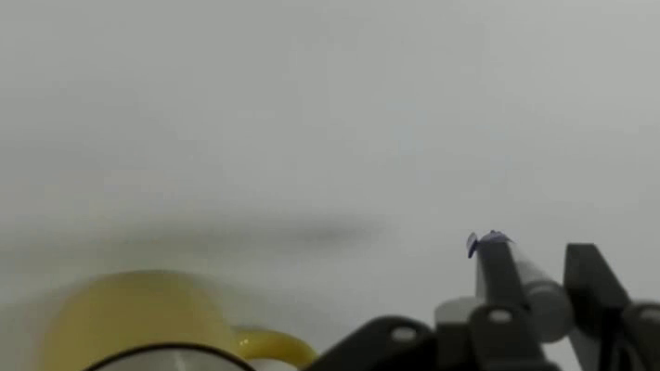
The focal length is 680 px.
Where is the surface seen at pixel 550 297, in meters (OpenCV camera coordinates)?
(0.049, 0.025, 0.147)

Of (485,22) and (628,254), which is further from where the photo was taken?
(628,254)

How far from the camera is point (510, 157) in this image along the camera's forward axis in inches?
15.47

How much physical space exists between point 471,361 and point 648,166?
371mm

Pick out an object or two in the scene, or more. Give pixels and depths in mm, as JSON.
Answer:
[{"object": "cup", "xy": [133, 313], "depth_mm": 294}]

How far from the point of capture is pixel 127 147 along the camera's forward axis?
0.32 meters

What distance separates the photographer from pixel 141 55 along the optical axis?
1.016 feet

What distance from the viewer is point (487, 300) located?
0.14m

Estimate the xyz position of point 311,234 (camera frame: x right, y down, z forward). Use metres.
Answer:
(-0.009, 0.026, 0.363)

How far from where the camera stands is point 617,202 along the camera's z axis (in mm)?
435

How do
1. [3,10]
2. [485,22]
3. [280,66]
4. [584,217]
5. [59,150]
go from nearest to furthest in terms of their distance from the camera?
[3,10] < [59,150] < [280,66] < [485,22] < [584,217]

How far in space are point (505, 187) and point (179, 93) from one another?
19.3cm

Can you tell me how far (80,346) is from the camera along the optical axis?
27.5 cm

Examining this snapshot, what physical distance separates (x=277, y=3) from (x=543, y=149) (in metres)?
0.18

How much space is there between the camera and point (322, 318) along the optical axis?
0.38 m

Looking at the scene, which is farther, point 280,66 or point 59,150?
point 280,66

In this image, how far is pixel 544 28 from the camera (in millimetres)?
375

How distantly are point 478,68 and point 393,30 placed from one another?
56mm
